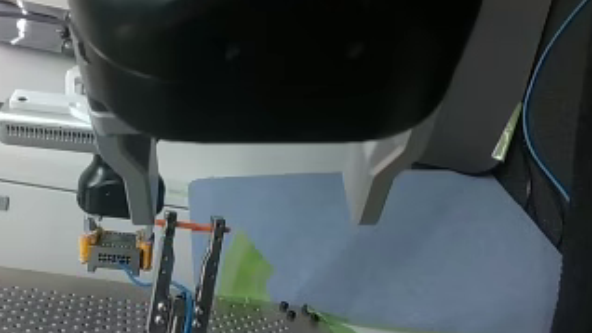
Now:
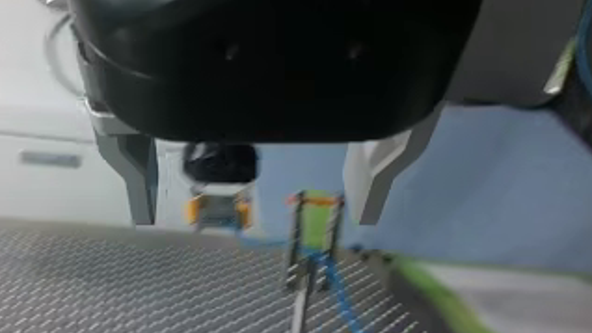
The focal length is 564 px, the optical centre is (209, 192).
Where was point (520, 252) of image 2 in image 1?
[460, 319]
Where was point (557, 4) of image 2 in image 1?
[501, 74]
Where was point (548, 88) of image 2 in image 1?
[495, 154]
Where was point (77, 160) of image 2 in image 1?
[7, 202]
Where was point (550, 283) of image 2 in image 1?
out of view
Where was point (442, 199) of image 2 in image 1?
[383, 261]
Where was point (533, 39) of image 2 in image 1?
[477, 107]
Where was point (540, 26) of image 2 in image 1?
[485, 95]
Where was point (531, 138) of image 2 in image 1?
[475, 204]
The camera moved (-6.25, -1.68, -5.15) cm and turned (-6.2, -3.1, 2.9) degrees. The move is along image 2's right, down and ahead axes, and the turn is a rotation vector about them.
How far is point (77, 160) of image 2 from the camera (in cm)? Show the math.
In image 1: (7, 202)
Lens distortion: small
Corrected for the turn = (7, 202) rotated by (6.2, 3.1, -2.9) degrees = (39, 151)
Parallax in x = 39 − 77 = -38 px
Pixels from centre = 39 − 209 = -170 px
Depth = (focal length × move right − pixels from centre × move ahead) / parallax = (564 × (-6.25) − (-170) × (-5.15)) / (-38) = (-3525 − 875.5) / (-38) = -4400.5 / (-38) = 115.8 cm
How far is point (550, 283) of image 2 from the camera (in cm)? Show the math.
In image 1: out of view, so can't triangulate
Depth by eye ≈ 74.9 cm
